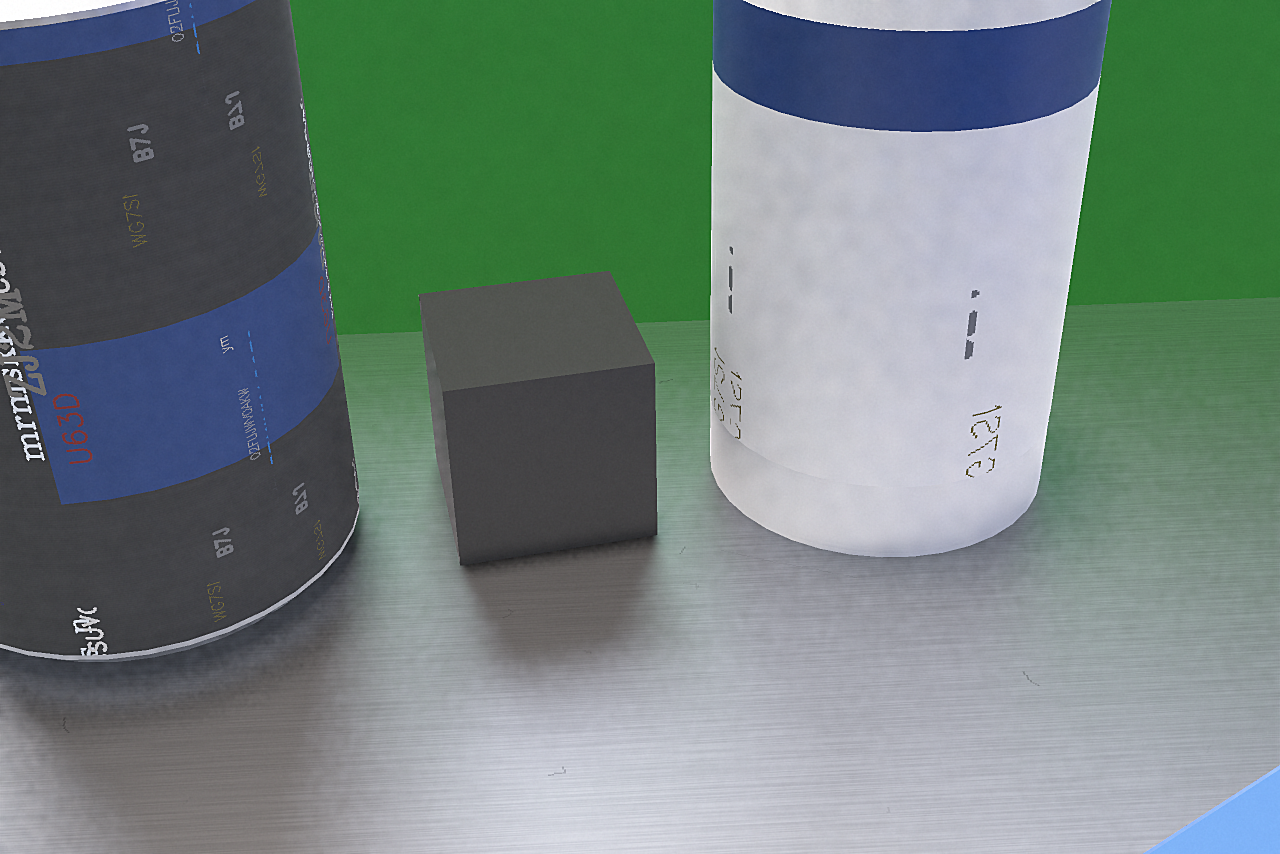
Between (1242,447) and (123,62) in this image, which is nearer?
(123,62)

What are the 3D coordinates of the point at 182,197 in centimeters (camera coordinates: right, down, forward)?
(-6.3, -3.2, 20.9)

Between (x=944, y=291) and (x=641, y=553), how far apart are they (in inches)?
2.81

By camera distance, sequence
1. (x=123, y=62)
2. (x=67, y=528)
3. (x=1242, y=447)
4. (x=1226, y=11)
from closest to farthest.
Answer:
(x=123, y=62) < (x=67, y=528) < (x=1242, y=447) < (x=1226, y=11)

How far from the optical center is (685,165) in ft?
2.027

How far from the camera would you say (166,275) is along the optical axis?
213 millimetres

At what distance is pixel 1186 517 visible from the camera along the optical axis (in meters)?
0.275

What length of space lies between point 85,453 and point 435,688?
6.4 centimetres

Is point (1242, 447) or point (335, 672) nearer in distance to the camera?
point (335, 672)

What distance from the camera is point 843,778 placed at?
0.222 metres

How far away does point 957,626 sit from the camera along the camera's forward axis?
250 mm

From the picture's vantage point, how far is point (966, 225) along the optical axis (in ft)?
0.764

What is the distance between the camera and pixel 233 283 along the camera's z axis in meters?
0.221

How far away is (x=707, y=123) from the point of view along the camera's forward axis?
609 mm

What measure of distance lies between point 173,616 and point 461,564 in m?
0.050

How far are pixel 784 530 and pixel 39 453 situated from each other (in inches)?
4.92

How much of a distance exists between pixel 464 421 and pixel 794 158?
0.069 metres

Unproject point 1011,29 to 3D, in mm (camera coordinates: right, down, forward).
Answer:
(53, -57, 217)

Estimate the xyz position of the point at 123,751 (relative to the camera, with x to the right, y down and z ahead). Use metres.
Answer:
(-0.078, 0.049, 0.229)

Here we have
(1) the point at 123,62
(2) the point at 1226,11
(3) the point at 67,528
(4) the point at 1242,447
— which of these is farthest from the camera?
(2) the point at 1226,11

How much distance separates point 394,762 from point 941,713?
8.3 cm

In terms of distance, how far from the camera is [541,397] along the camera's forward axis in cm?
25.2

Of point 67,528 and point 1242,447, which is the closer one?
point 67,528
